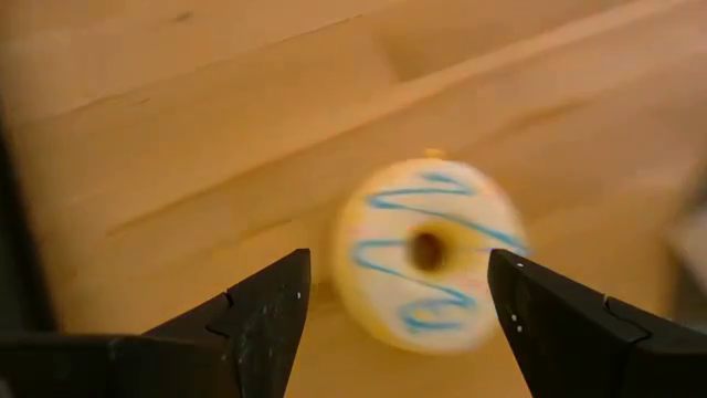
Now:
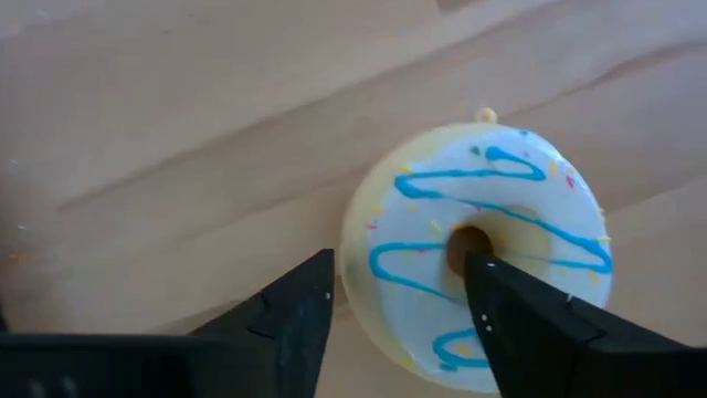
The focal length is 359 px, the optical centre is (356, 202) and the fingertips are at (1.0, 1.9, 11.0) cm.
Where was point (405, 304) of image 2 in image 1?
[381, 287]
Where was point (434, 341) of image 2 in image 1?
[402, 311]
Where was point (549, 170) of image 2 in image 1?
[476, 188]
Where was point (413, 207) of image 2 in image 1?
[382, 215]
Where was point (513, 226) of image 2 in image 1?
[453, 227]
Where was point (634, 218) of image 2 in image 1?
[550, 225]
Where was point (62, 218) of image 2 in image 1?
[110, 241]
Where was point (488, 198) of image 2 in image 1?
[434, 208]
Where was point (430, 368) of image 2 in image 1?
[400, 333]
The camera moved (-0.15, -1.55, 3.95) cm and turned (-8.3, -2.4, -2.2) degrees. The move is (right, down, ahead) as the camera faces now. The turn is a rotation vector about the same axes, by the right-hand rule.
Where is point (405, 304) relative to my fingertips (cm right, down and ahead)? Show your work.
Match in image 1: (381, 287)
Lens distortion: small
Corrected for the turn = (381, 287) rotated by (8.3, 2.4, 2.2) degrees = (393, 235)
Disparity in y = 235 - 304 = -69 px
Pixels from centre = 235 - 202 = 33 px
Depth = (focal length * move down - pixels from centre * move ahead) / disparity = (359 * (-1.55) - 33 * 3.95) / (-69) = (-556.45 - 130.35) / (-69) = -686.8 / (-69) = 10.0 cm
Right of the camera = (x - centre x) * depth / focal length = (405 - 356) * 10.0 / 359 = 1.4 cm
Down from the camera = (y - centre y) * depth / focal length = (304 - 202) * 10.0 / 359 = 2.8 cm
Offset = (right, down, depth) - fingertips = (1.4, 2.8, 10.0) - (1.0, 1.9, 11.0) = (0.4, 0.9, -1.0) cm
If I closed now, would that point be between the fingertips? yes
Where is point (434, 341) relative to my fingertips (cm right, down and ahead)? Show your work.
Match in image 1: (402, 311)
Lens distortion: small
Corrected for the turn = (402, 311) rotated by (8.3, 2.4, 2.2) degrees = (412, 259)
Disparity in y = 259 - 341 = -82 px
Pixels from centre = 259 - 202 = 57 px
Depth = (focal length * move down - pixels from centre * move ahead) / disparity = (359 * (-1.55) - 57 * 3.95) / (-82) = (-556.45 - 225.15) / (-82) = -781.6 / (-82) = 9.5 cm
Right of the camera = (x - centre x) * depth / focal length = (434 - 356) * 9.5 / 359 = 2.1 cm
Down from the camera = (y - centre y) * depth / focal length = (341 - 202) * 9.5 / 359 = 3.7 cm
Offset = (right, down, depth) - fingertips = (2.1, 3.7, 9.5) - (1.0, 1.9, 11.0) = (1.1, 1.8, -1.5) cm
If I closed now, would that point be between the fingertips? maybe
